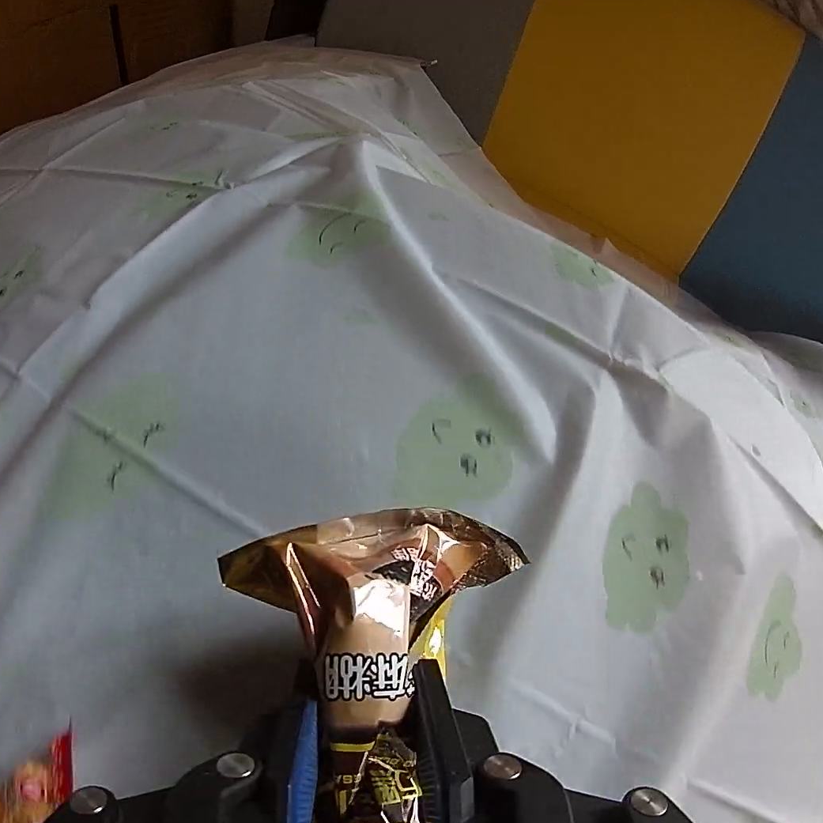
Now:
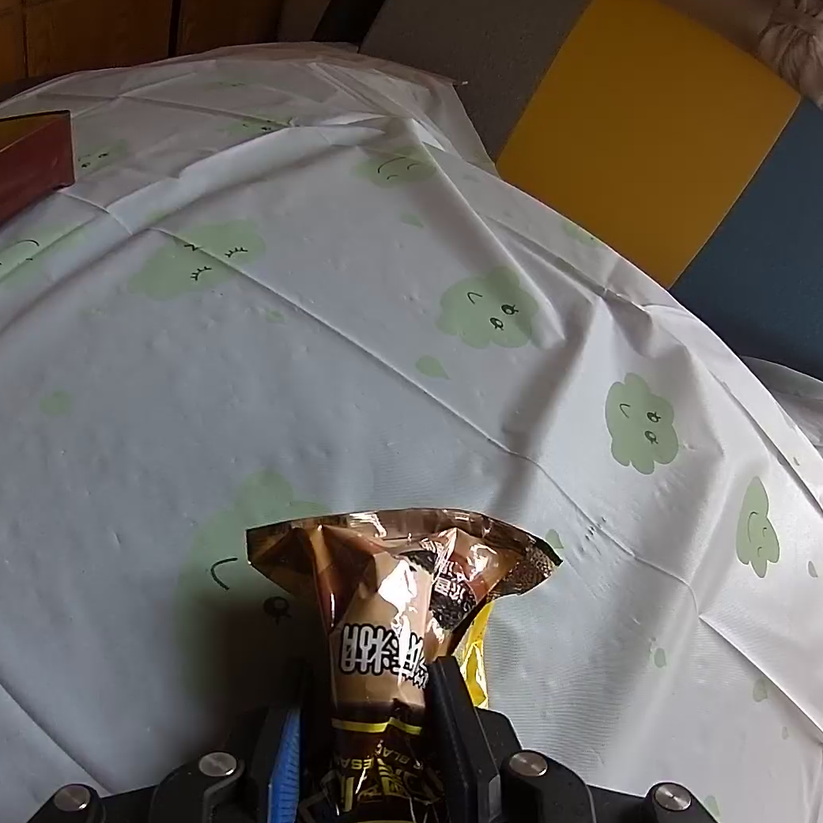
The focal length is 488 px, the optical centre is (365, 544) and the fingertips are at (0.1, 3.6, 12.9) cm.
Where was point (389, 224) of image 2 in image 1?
[332, 332]
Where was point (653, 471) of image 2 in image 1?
[654, 627]
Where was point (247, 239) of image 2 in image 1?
[161, 409]
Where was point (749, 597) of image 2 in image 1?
[757, 734]
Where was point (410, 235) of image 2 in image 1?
[359, 344]
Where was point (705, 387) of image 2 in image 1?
[728, 473]
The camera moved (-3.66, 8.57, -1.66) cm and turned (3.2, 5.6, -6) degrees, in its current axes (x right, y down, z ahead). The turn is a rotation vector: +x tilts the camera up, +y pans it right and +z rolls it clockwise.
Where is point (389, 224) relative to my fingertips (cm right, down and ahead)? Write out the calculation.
In image 1: (332, 332)
Lens distortion: too large to triangulate
Estimated depth ~ 21.5 cm
Right of the camera ~ 1.3 cm
Down from the camera ~ -16.8 cm
From the fingertips = (right, down, depth) - fingertips = (1.3, -16.8, 21.5) - (0.1, 3.6, 12.9) = (1.2, -20.4, 8.6) cm
Would the fingertips close on that exact spot? no
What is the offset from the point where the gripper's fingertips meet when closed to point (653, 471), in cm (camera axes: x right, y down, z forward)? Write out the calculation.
In image 1: (654, 627)
Lens distortion: too large to triangulate
Estimated depth ~ 19.0 cm
Right of the camera ~ 13.0 cm
Down from the camera ~ -3.3 cm
From the fingertips = (right, down, depth) - fingertips = (13.0, -3.3, 19.0) - (0.1, 3.6, 12.9) = (12.9, -6.9, 6.1) cm
Would the fingertips close on that exact spot? no
